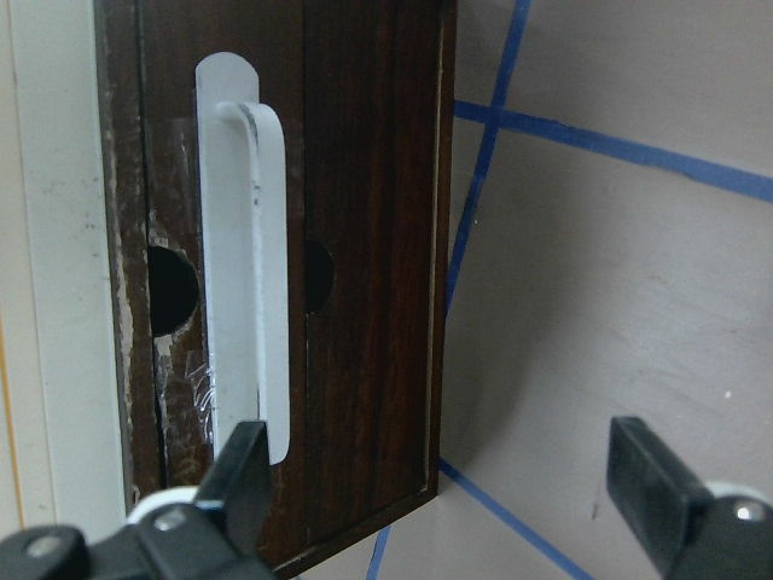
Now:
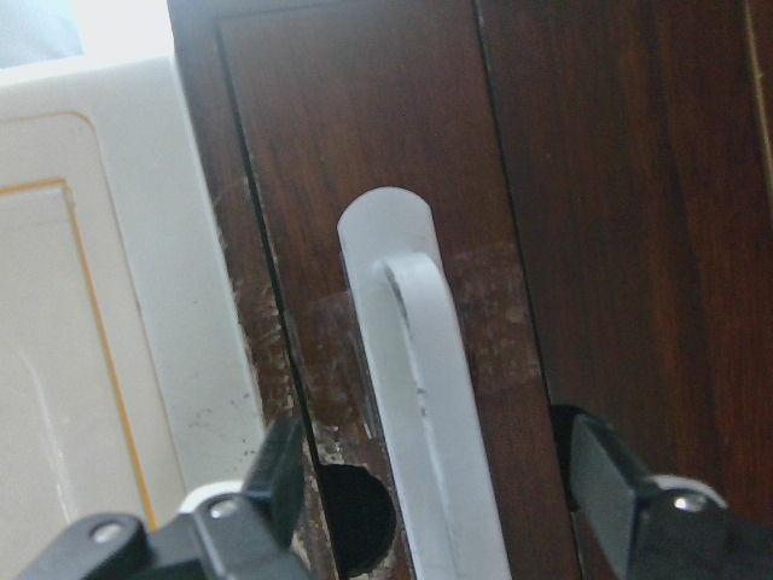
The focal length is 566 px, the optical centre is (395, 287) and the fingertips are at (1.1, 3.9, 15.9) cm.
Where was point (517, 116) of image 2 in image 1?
[320, 37]
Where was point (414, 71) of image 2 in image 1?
out of view
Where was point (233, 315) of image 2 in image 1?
[96, 111]
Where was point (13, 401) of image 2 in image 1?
out of view
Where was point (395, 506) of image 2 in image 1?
[200, 285]
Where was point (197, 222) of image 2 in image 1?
[81, 27]
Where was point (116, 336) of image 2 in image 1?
out of view
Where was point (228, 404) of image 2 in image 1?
[80, 182]
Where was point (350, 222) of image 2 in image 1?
[206, 69]
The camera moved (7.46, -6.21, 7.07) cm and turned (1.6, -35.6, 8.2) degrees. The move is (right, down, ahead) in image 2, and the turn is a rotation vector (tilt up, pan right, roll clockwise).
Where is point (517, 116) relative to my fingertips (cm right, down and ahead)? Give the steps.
Match in image 1: (320, 37)
Lens distortion: small
Corrected for the turn = (320, 37) rotated by (-1.6, 35.6, -8.2) degrees = (653, 19)
Shift in x = 653 - 517 = 136 px
Pixels from centre = 653 - 395 = 258 px
Depth = (focal length * move right - pixels from centre * move ahead) / shift = (566 * 7.46 - 258 * 7.07) / 136 = (4222.36 - 1824.06) / 136 = 2398.3 / 136 = 17.6 cm
Right of the camera = (x - centre x) * depth / focal length = (517 - 395) * 17.6 / 566 = 3.8 cm
Down from the camera = (y - centre y) * depth / focal length = (116 - 287) * 17.6 / 566 = -5.3 cm
From the fingertips = (right, down, depth) - fingertips = (3.8, -5.3, 17.6) - (1.1, 3.9, 15.9) = (2.7, -9.2, 1.7) cm
Is that point where the fingertips would close? no
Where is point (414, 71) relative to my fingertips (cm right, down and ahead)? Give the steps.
Match in image 1: out of view, so can't triangulate
Depth: about 17.4 cm
Right of the camera = (x - centre x) * depth / focal length = (414 - 395) * 17.4 / 566 = 0.6 cm
Down from the camera = (y - centre y) * depth / focal length = (71 - 287) * 17.4 / 566 = -6.6 cm
From the fingertips = (right, down, depth) - fingertips = (0.6, -6.6, 17.4) - (1.1, 3.9, 15.9) = (-0.5, -10.5, 1.5) cm
Is that point where the fingertips would close? no
